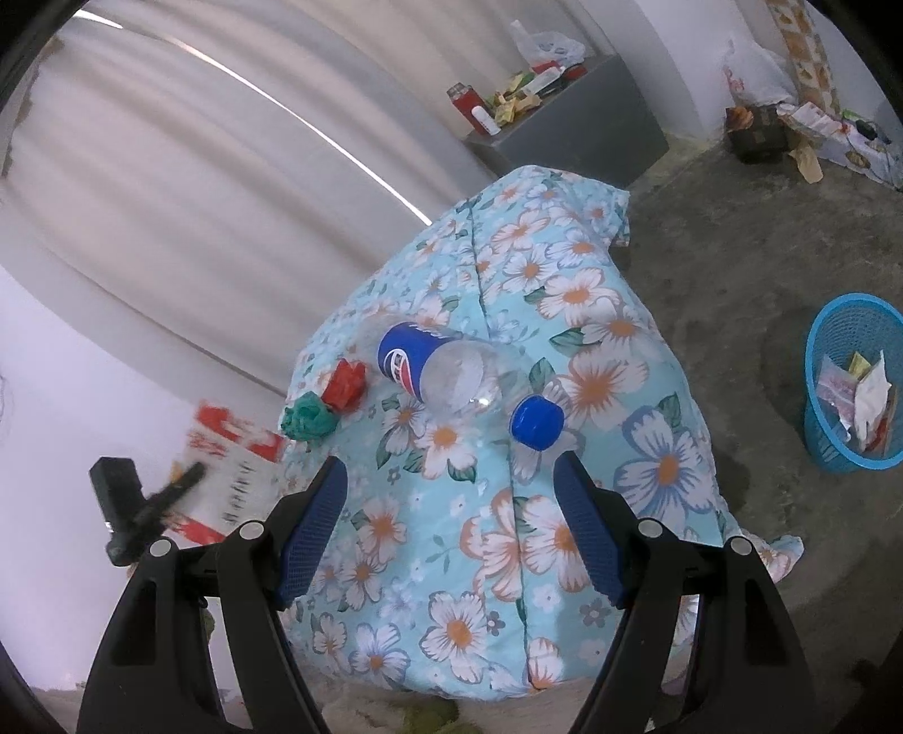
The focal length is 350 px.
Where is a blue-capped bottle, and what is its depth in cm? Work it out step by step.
Pixel: (472, 380)
Edges: (448, 419), (474, 339)
Apparent span = √((474 - 448)² + (419 - 339)²) = 84 px
True span ≈ 6.6 cm
Distance from the camera = focal length · true span / apparent span = 350 · 6.6 / 84 = 27.5 cm
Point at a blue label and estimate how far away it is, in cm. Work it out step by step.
Pixel: (406, 348)
Edges: (394, 381), (426, 327)
Apparent span = √((426 - 394)² + (381 - 327)²) = 63 px
True span ≈ 5.2 cm
Distance from the camera = focal length · true span / apparent span = 350 · 5.2 / 63 = 28.9 cm
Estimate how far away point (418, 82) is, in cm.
86.5
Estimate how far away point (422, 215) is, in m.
1.127
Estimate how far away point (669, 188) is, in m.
0.802
